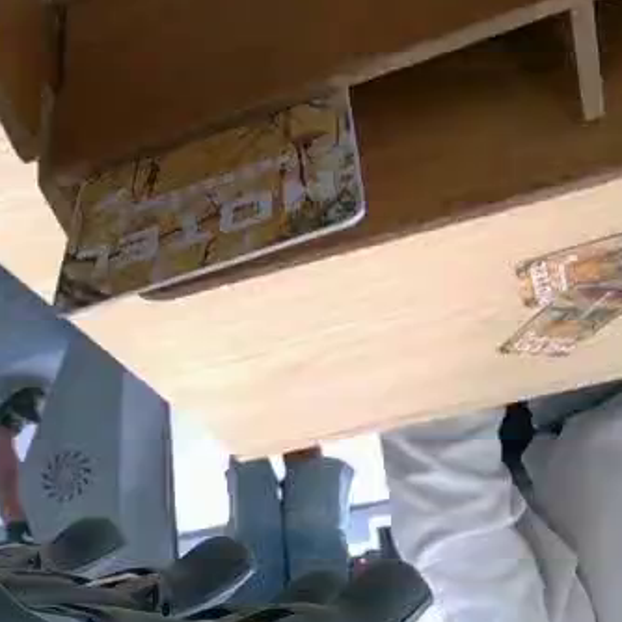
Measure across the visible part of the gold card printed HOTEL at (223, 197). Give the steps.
Actual span ≈ 5.4 cm
Edges: (65, 251), (358, 152)
Span in the image = √((358 − 65)² + (251 − 152)²) = 309 px
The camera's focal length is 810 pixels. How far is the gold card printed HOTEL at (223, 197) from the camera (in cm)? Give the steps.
Distance from the camera = focal length × actual span / span in the image = 810 × 5.4 / 309 = 14.2 cm
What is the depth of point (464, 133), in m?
0.158
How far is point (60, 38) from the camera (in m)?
0.177
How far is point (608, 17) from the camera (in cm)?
15.5
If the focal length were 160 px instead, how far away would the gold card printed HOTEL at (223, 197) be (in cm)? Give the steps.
Distance from the camera = focal length × actual span / span in the image = 160 × 5.4 / 309 = 2.8 cm
